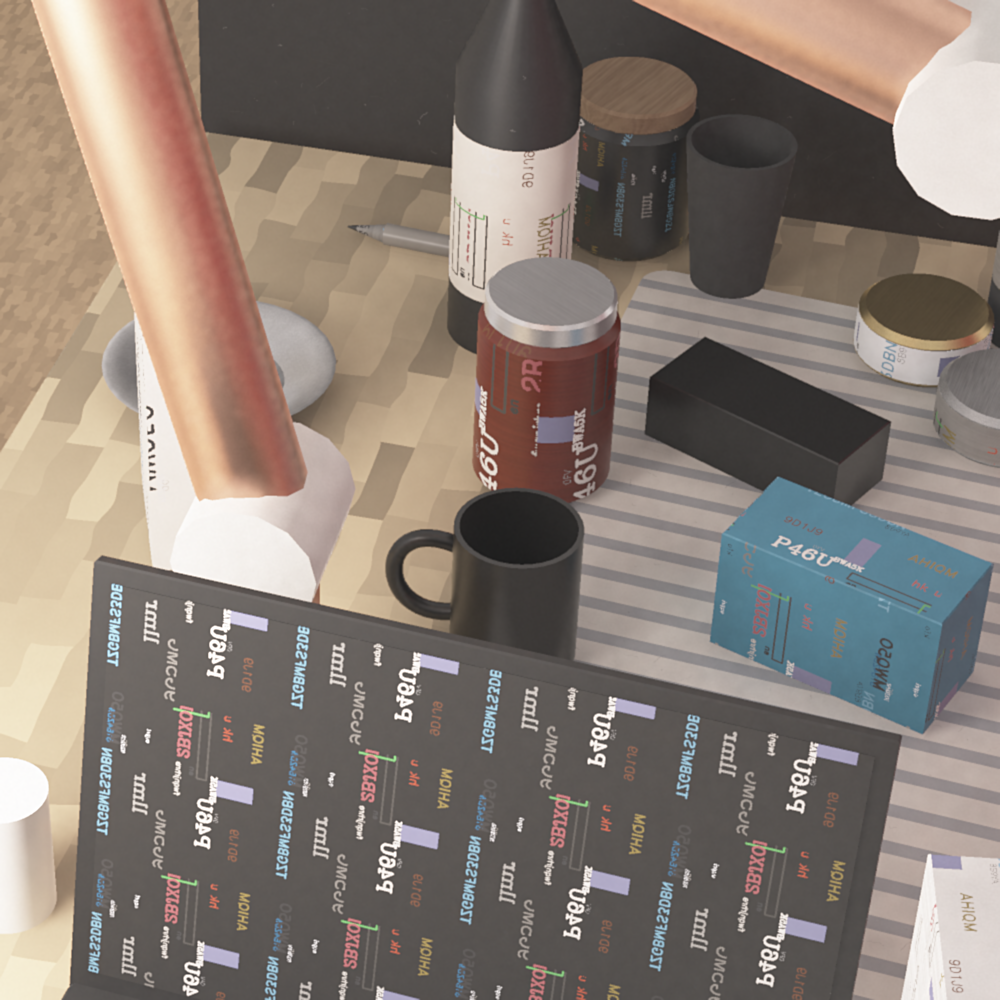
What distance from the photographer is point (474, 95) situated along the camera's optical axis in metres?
1.659

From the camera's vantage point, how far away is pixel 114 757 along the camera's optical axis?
1264mm

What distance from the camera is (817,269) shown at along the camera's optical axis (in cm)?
186.0

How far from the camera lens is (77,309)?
331.3cm

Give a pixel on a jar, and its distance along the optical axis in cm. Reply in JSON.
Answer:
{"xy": [546, 378], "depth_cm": 157.6}

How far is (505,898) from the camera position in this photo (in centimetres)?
123.6

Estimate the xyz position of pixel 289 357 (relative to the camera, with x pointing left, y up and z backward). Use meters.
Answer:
(0.130, 0.088, -1.740)

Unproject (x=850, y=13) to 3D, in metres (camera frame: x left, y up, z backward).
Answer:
(-0.139, 0.193, -1.114)

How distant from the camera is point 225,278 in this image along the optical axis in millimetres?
1266

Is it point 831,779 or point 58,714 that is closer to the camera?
point 831,779

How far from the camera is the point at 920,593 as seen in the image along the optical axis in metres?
1.466

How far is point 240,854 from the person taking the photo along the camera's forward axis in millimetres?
1265

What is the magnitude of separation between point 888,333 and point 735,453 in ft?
0.492

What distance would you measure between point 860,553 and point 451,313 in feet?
1.263

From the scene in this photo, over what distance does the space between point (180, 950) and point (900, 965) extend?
1.141 ft

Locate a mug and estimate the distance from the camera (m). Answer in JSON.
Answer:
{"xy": [499, 588], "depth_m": 1.468}

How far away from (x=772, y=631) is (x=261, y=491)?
333mm

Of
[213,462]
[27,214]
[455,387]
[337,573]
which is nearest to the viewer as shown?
[213,462]

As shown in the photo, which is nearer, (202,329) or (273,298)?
(202,329)
